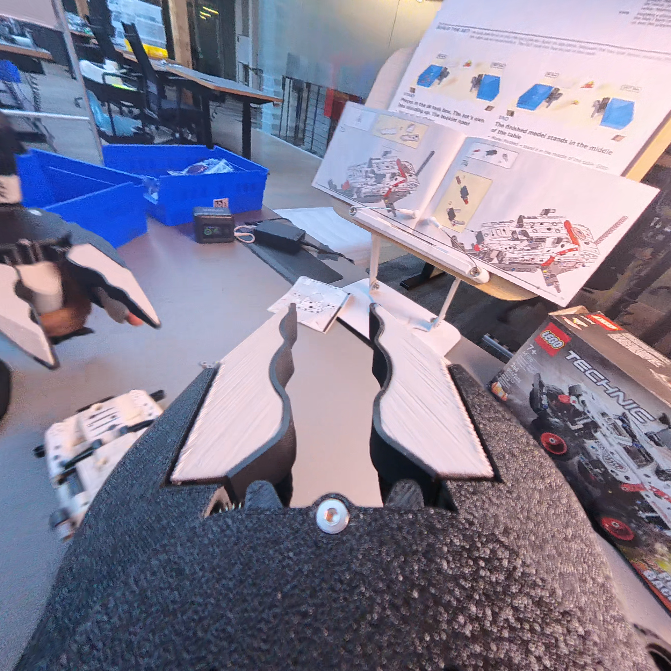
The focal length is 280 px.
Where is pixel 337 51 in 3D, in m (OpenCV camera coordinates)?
(0.032, -4.041, 4.012)

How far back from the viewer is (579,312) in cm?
34.8

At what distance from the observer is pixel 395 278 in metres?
2.107

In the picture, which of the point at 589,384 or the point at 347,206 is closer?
the point at 589,384

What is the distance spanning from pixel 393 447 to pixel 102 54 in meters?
5.266

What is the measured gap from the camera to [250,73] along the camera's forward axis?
16.261ft

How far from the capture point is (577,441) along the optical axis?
31.3 cm

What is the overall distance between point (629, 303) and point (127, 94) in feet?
10.767

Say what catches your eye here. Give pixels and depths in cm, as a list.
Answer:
- propped instruction booklet [472,203]: 34.0 cm

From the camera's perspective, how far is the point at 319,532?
0.163 feet

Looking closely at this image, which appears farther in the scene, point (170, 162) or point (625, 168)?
point (170, 162)

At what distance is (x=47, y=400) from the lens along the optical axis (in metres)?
0.286

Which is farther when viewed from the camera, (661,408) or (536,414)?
(536,414)

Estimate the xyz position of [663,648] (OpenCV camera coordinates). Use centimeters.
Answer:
(24.8, 23.6, 21.3)

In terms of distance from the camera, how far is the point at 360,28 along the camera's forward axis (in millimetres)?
3694

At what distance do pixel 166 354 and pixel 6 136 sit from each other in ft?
0.754

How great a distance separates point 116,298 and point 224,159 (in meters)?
0.650

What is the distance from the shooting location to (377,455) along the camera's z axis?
76 millimetres
